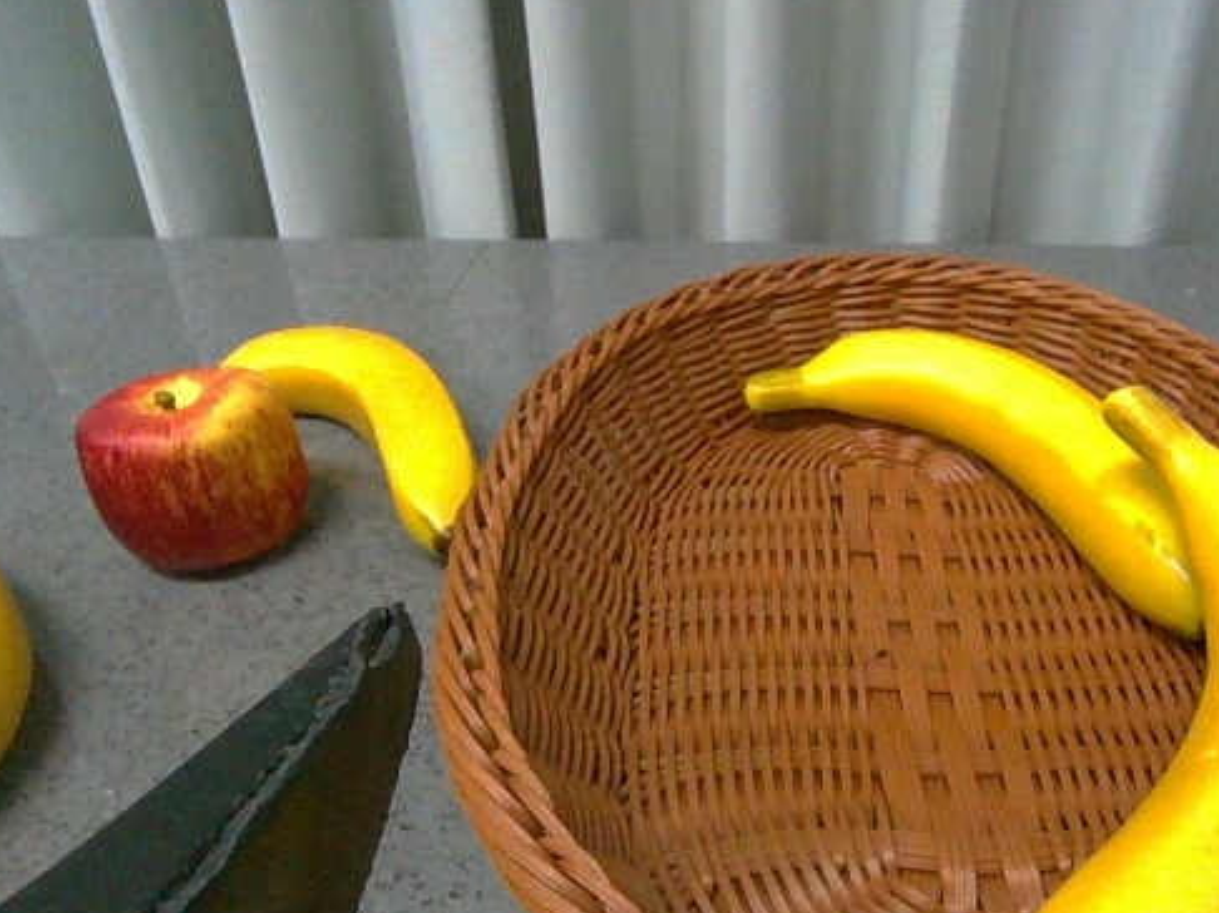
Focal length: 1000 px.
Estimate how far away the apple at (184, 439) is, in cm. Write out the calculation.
Physical size ≈ 7.1 cm
Edge pixels: (162, 372), (227, 564)
Apparent size = √((227 − 162)² + (564 − 372)²) = 203 px
Distance from the camera = focal length × physical size ÷ apparent size = 1000 × 7.1 ÷ 203 = 35.0 cm
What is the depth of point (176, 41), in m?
0.591
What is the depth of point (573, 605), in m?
0.288
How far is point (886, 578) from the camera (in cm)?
32.7
